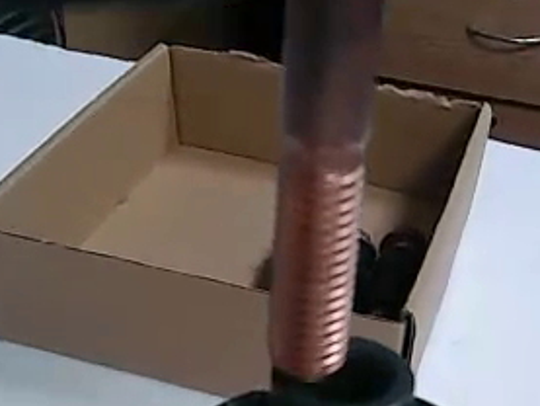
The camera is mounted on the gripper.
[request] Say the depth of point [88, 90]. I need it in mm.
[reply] About 461 mm
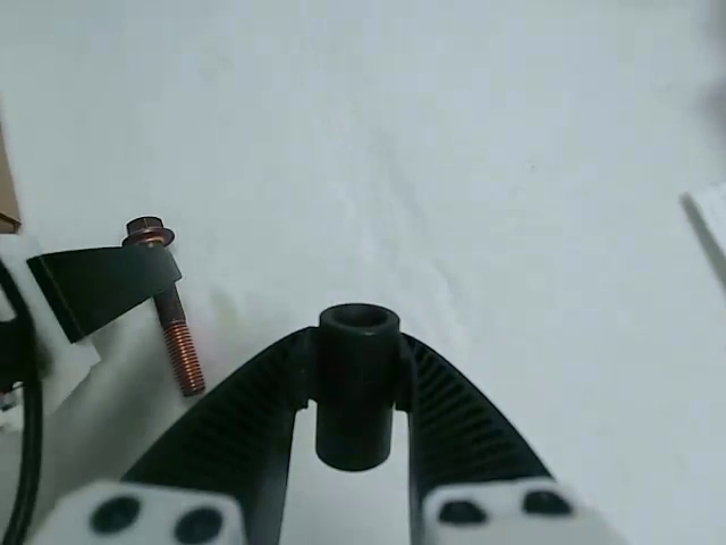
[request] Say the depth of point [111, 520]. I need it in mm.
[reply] About 71 mm
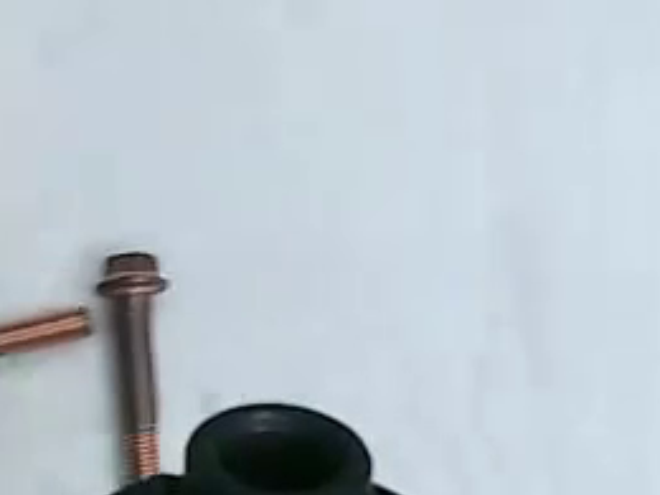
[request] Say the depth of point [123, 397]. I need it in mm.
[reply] About 295 mm
